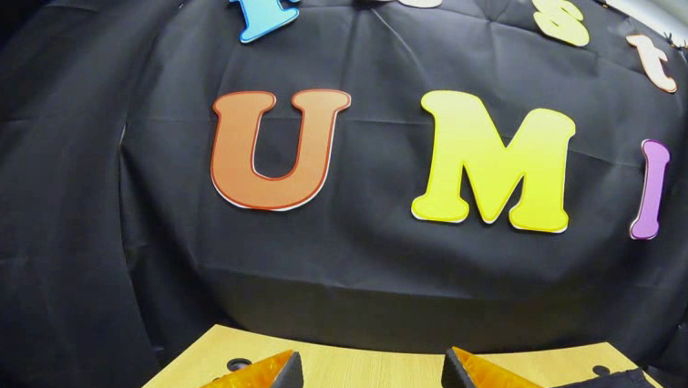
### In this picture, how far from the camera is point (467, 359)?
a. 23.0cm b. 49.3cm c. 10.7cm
c

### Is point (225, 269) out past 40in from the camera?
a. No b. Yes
a

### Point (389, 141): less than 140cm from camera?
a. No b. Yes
b

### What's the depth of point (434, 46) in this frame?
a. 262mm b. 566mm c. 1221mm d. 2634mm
b

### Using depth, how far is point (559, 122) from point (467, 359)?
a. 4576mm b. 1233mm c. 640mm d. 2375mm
c

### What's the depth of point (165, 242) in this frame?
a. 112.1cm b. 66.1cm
b

